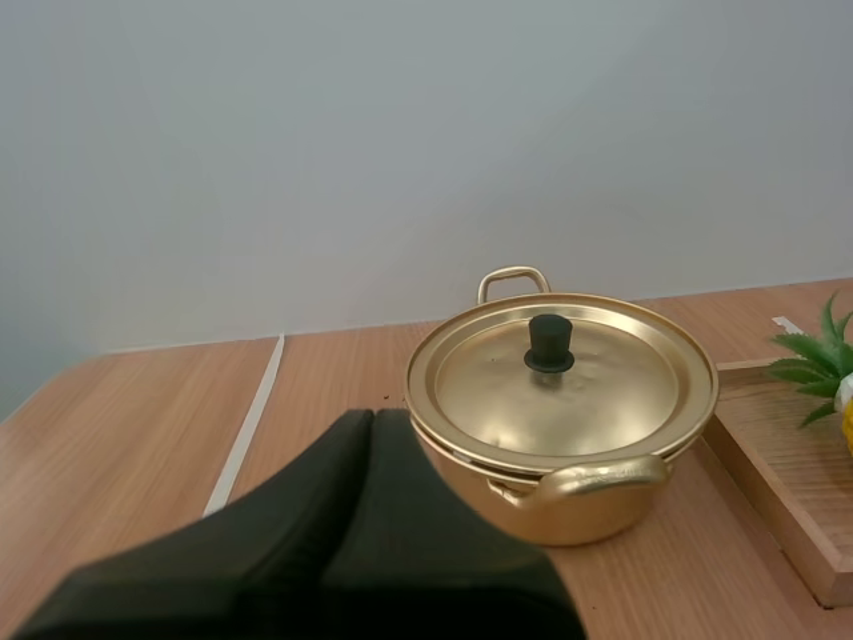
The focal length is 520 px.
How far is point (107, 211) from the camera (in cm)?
45.0
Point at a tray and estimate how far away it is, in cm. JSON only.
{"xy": [789, 470], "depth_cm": 29.6}
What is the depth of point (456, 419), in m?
0.268
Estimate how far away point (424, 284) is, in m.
0.496
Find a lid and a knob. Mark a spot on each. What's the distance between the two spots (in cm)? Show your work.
Lid: pixel (540, 383), depth ≈ 27.7 cm
Knob: pixel (549, 356), depth ≈ 28.4 cm
Offset across the image ≈ 1.5 cm
Depth offset = 28.4 - 27.7 = 0.7 cm
Total distance = sqrt(offset across the image^2 + depth offset^2) = sqrt(1.5^2 + 0.7^2) = 1.7 cm
